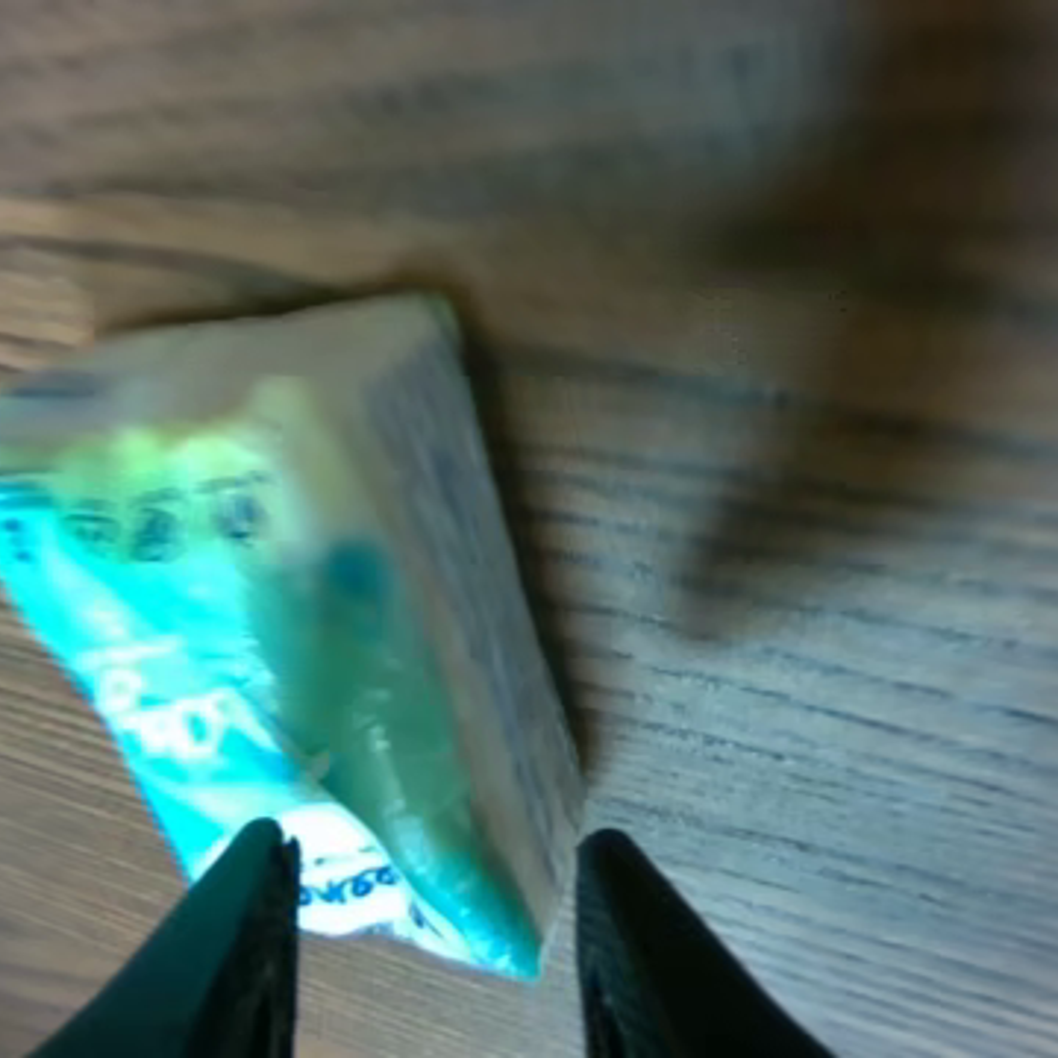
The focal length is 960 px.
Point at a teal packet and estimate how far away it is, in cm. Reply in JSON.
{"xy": [218, 495], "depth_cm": 8.2}
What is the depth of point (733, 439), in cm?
9.4
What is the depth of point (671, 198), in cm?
8.4
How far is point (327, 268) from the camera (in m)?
0.100
